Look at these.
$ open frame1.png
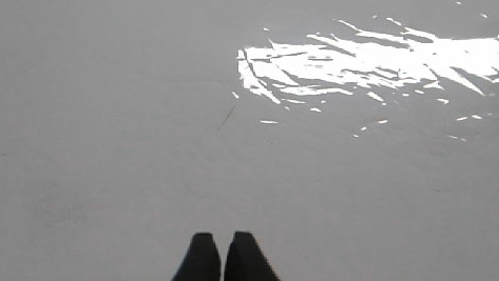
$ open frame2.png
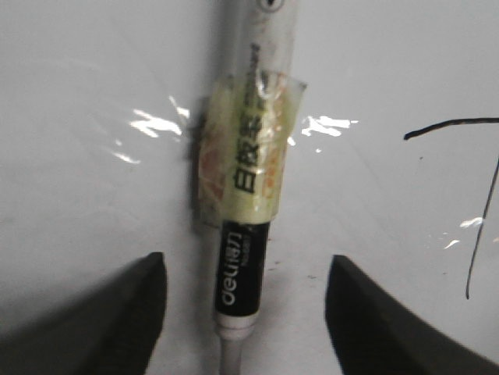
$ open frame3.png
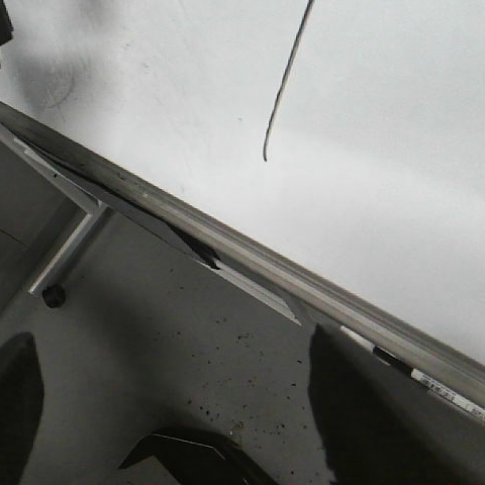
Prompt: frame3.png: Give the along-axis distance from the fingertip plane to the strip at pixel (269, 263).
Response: approx. 16.5 cm

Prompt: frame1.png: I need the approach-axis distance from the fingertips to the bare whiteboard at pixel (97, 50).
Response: approx. 20.1 cm

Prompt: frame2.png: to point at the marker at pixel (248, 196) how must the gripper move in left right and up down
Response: left by 0.0 cm and up by 3.0 cm

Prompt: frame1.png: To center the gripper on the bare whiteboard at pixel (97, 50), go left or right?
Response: left

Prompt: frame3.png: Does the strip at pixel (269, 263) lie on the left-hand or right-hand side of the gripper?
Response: right

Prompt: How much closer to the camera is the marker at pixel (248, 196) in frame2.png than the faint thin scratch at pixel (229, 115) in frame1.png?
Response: 18.5 cm

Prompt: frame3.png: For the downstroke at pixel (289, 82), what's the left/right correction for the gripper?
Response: right by 5.8 cm

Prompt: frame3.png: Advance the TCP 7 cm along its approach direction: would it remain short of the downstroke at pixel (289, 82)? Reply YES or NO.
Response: YES

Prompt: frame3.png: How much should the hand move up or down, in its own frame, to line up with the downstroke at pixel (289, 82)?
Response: up by 5.4 cm

